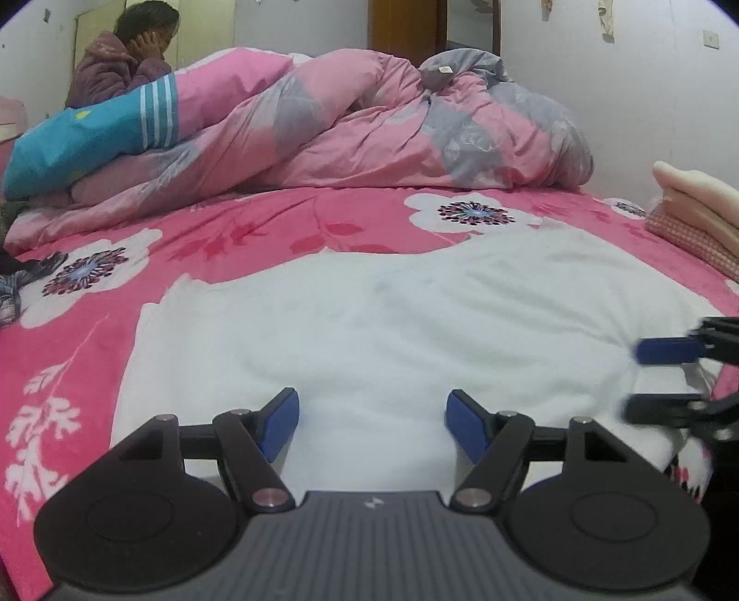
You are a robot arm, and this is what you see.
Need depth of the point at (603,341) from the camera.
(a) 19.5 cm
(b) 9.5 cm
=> a
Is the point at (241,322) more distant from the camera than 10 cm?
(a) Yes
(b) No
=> a
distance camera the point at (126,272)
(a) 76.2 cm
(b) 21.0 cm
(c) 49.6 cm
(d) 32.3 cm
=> d
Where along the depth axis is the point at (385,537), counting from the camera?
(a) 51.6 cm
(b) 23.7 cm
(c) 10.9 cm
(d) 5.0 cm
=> d
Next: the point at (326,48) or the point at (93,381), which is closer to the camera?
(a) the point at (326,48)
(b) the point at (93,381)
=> b
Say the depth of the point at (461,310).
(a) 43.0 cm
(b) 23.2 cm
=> b
